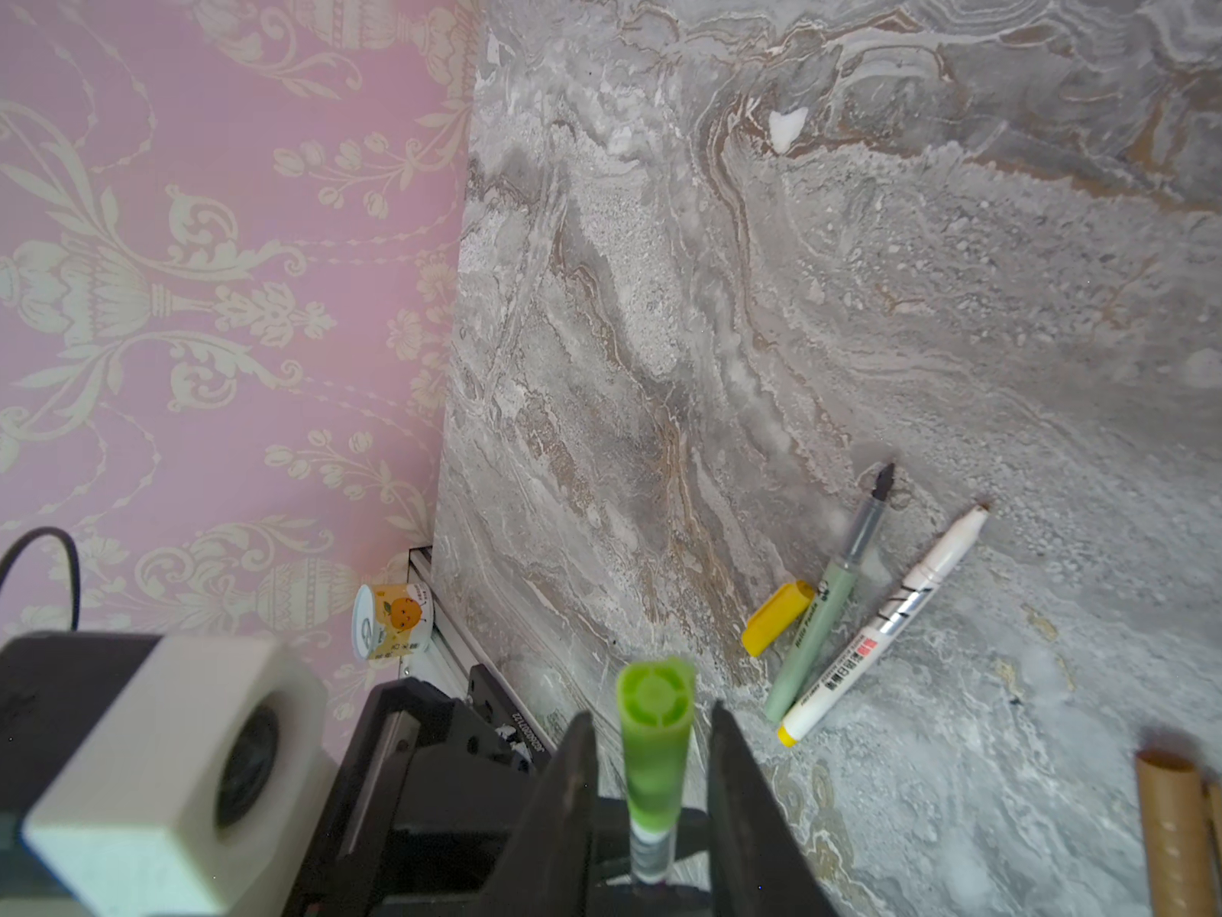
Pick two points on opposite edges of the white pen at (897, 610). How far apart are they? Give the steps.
True size ~ 12.7 cm
Endpoints: (783, 744), (986, 507)
Size in pixels = sqrt((986 - 783)**2 + (744 - 507)**2) = 312 px
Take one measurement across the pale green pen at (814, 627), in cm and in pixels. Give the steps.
True size ~ 11.9 cm
Endpoints: (769, 719), (894, 470)
Size in pixels = sqrt((894 - 769)**2 + (719 - 470)**2) = 279 px
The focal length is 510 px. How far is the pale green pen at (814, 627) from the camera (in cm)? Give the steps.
Depth = focal length * true size / size in pixels = 510 * 11.9 / 279 = 21.8 cm
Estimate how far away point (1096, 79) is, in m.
0.157
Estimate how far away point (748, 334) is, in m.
0.253
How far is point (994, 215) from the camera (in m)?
0.177
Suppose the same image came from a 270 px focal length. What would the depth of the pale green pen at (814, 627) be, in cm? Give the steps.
Depth = focal length * true size / size in pixels = 270 * 11.9 / 279 = 11.5 cm
